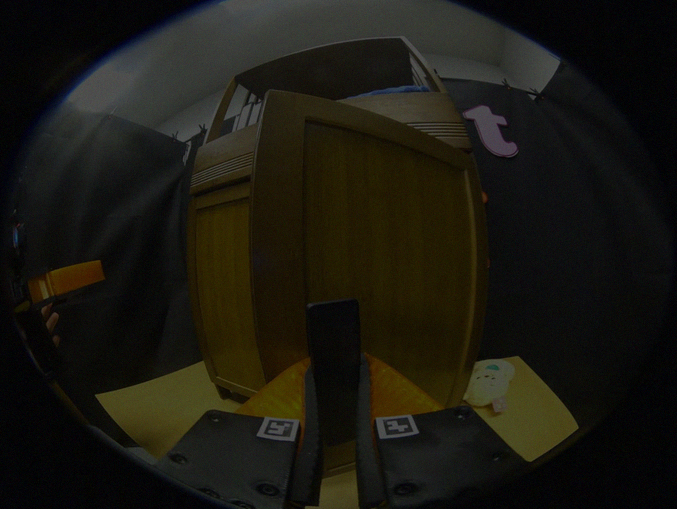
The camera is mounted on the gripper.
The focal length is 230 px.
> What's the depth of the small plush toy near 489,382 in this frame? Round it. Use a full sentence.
The distance between the lens and the small plush toy near 489,382 is 35 cm.
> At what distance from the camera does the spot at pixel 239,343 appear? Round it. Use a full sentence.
The camera depth at the spot at pixel 239,343 is 35 cm.
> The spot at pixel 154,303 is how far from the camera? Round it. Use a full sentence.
The z-distance from the camera to the spot at pixel 154,303 is 73 cm.
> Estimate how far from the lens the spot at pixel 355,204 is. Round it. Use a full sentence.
In this image, the depth of the spot at pixel 355,204 is roughly 15 cm.
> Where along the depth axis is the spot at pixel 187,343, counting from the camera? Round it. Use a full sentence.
The spot at pixel 187,343 sits 83 cm from the camera.
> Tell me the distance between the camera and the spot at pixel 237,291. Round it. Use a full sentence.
The photo places the spot at pixel 237,291 at a depth of 35 cm.
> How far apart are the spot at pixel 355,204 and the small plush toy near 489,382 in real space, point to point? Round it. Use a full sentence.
distance from the spot at pixel 355,204 to the small plush toy near 489,382 is roughly 54 cm
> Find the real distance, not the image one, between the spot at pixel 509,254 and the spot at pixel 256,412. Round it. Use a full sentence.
The real-world distance between the spot at pixel 509,254 and the spot at pixel 256,412 is approximately 69 cm.
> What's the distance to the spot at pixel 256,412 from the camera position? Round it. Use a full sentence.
From the look of it, the spot at pixel 256,412 is 7 cm from the camera.
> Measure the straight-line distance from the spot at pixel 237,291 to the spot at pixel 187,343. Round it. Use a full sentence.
Taking depth into account, the spot at pixel 237,291 and the spot at pixel 187,343 are 85 cm apart.
